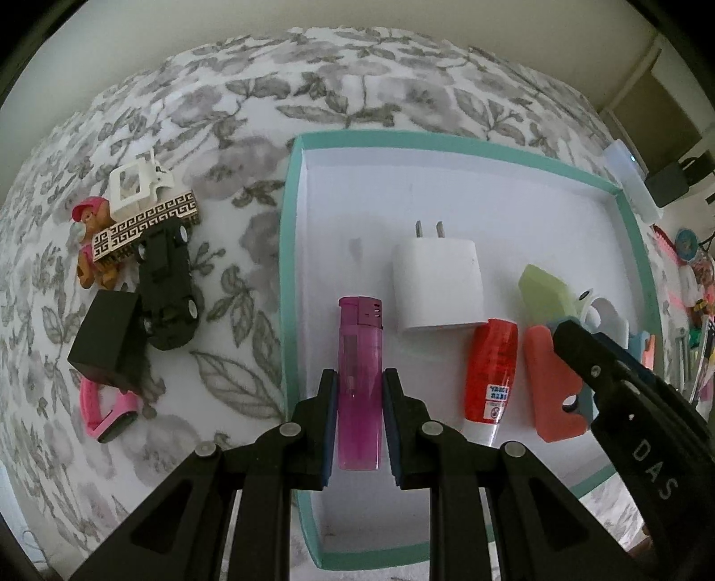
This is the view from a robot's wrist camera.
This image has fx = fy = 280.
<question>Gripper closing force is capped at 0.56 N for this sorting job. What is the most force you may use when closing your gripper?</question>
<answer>I may use at most 0.56 N when closing my gripper.</answer>
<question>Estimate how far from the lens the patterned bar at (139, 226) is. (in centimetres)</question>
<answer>12.5</answer>
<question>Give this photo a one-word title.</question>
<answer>Sorting</answer>
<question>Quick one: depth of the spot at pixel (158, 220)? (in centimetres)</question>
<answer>13.2</answer>
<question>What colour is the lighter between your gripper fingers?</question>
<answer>The lighter is magenta.</answer>
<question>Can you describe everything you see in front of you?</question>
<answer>My black gripper fingers are over a shallow rimmed tray holding a lighter, a white plug with two prongs, a red tube with a white end and some colourful pieces. To the left, on a floral-patterned cloth, there is a small pile with a black toy car, a black block, a bar with a key pattern, a small bear-like figure, a white piece and a pink band.</answer>
